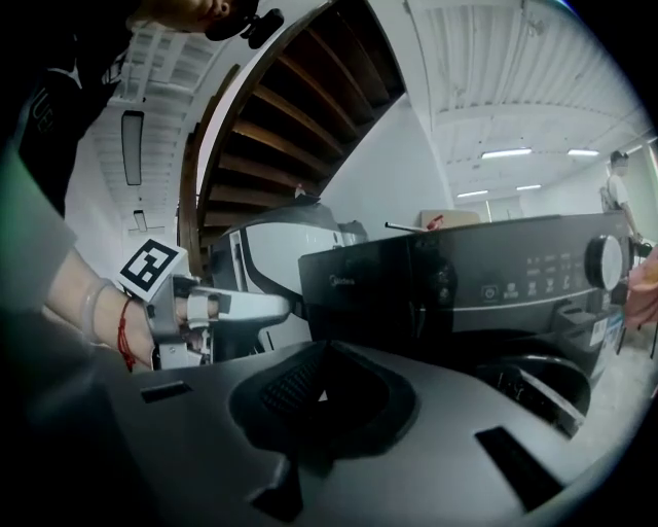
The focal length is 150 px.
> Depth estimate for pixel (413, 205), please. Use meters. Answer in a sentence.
The camera is separated from pixel (413, 205) by 1.4 m.
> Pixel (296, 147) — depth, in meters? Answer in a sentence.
The distance between the camera and pixel (296, 147) comes out to 1.2 m.
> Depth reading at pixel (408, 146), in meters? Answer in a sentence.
From the look of it, pixel (408, 146) is 1.3 m from the camera.
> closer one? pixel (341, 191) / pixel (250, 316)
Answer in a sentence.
Of pixel (341, 191) and pixel (250, 316), the one in front from the camera's view is pixel (250, 316).
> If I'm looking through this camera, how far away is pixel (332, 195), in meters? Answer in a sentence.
Pixel (332, 195) is at a depth of 1.8 m.
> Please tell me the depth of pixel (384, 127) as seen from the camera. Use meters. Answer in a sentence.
Relative to the camera, pixel (384, 127) sits at a depth of 1.3 m.
